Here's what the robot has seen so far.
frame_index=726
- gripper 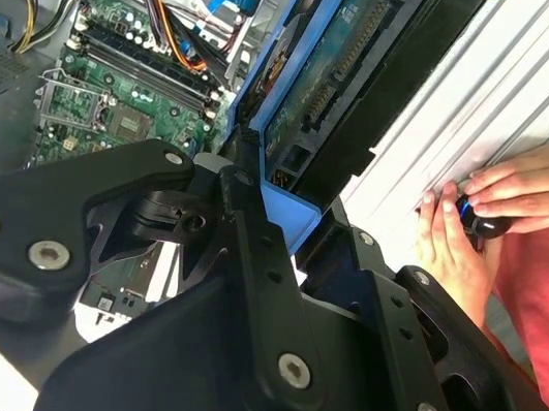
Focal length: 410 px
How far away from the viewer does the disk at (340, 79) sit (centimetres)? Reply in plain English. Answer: It's about 11.0cm away.
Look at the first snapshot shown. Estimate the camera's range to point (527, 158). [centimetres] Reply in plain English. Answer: About 45.9cm.
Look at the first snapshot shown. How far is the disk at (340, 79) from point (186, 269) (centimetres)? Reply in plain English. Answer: My estimate is 6.8cm.
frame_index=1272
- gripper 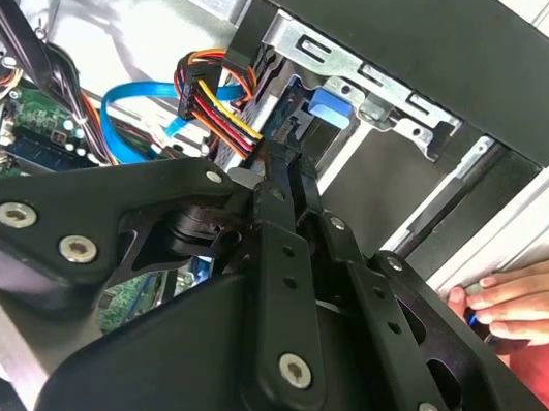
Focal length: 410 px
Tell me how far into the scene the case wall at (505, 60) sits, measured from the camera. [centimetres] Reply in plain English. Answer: Somewhere near 14.1cm.
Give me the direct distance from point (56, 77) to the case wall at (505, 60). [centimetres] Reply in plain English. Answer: roughly 22.4cm
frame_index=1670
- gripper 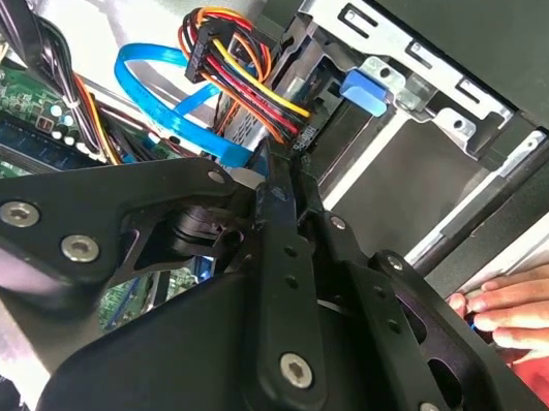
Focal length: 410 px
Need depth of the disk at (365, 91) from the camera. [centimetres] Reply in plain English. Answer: Somewhere near 14.1cm.
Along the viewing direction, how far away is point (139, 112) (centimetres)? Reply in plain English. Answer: It's 30.0cm away.
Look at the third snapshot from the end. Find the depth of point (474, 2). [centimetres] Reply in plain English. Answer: The depth is 9.3cm.
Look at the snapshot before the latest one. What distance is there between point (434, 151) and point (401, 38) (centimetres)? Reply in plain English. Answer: Just about 5.4cm.
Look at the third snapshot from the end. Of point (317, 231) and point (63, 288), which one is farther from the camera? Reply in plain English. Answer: Point (317, 231) is more distant.
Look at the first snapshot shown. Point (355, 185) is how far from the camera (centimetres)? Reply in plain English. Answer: Depth: 51.6cm.
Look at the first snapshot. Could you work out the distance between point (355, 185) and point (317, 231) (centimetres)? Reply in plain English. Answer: ~38.9cm
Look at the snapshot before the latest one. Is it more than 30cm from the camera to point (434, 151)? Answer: no
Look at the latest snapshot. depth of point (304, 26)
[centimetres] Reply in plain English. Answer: It's roughly 18.2cm from the lens.
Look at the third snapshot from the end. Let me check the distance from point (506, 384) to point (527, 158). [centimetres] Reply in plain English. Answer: Around 44.0cm, point to point.
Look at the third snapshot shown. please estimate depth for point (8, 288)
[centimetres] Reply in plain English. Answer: I'd estimate 6.6cm.
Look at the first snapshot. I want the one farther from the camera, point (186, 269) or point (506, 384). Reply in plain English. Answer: Point (186, 269) lies farther out.
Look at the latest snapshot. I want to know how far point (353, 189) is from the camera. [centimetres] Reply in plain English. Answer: Approximately 28.2cm.
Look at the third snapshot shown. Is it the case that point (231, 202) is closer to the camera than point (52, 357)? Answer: no
